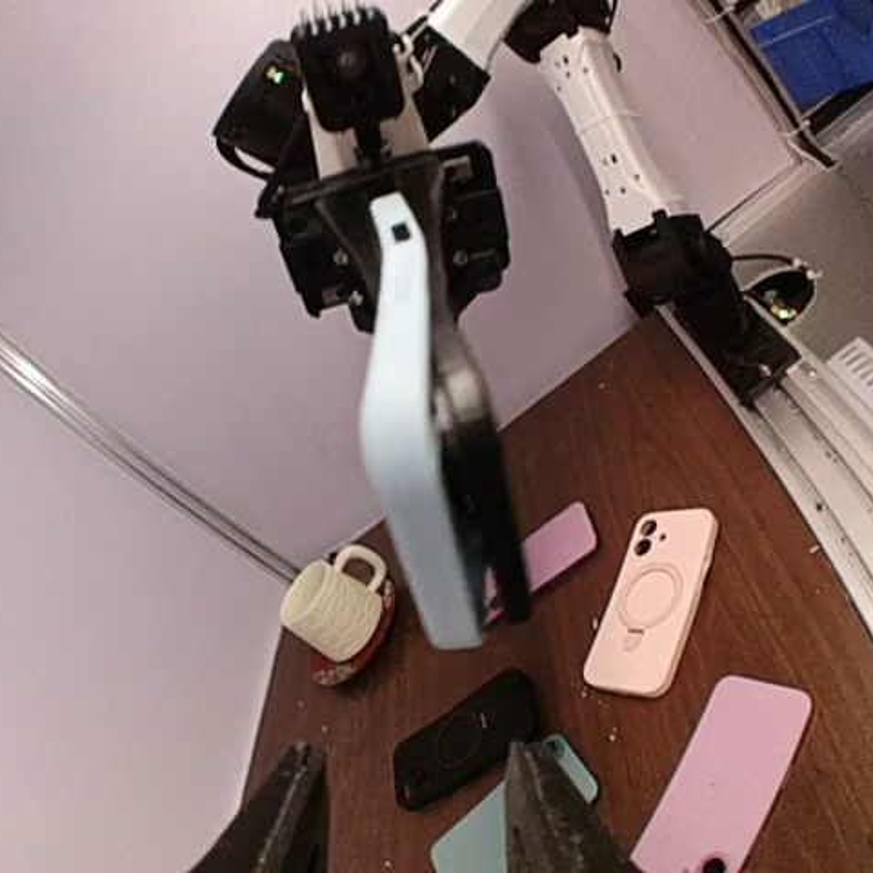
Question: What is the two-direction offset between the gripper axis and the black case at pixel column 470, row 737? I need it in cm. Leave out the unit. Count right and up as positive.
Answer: [+4.4, -31.8]

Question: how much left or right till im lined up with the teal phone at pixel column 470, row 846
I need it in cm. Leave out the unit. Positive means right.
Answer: +4.1

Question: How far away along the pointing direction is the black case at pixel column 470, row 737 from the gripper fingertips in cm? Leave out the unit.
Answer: 26.8

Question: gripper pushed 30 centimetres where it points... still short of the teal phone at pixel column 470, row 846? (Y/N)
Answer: N.

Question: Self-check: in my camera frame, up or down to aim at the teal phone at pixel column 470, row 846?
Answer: down

